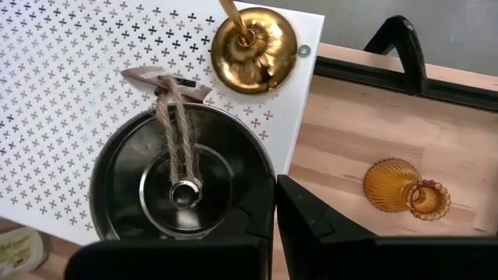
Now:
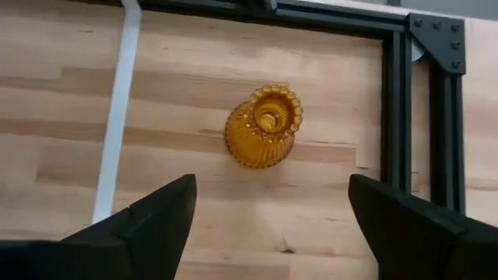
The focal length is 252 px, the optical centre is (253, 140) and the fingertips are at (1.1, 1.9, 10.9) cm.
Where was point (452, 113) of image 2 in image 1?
out of view
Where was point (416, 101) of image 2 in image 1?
out of view
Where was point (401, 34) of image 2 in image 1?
out of view
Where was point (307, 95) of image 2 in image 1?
[439, 161]
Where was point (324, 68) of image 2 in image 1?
[459, 139]
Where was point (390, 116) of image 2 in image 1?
out of view
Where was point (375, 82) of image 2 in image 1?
out of view
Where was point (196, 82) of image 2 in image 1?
[346, 137]
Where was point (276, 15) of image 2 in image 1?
[427, 93]
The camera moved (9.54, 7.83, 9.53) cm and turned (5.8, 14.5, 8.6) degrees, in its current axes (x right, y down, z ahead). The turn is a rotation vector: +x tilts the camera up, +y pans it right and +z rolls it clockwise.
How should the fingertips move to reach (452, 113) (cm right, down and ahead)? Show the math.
Match in image 1: out of view, so can't triangulate
Depth by eye ≈ 25.9 cm
Right of the camera ≈ 20.8 cm
Down from the camera ≈ -2.9 cm
From the fingertips = (right, down, depth) - fingertips = (20.8, -2.9, 25.9) - (1.1, 1.9, 10.9) = (19.7, -4.8, 15.0) cm
If I closed now, would that point be between the fingertips? no
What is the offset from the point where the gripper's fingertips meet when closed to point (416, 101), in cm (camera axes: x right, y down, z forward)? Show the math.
Match in image 1: out of view, so can't triangulate
Depth by eye ≈ 27.0 cm
Right of the camera ≈ 17.7 cm
Down from the camera ≈ -4.3 cm
From the fingertips = (right, down, depth) - fingertips = (17.7, -4.3, 27.0) - (1.1, 1.9, 10.9) = (16.6, -6.2, 16.1) cm
If I closed now, would that point be between the fingertips? no
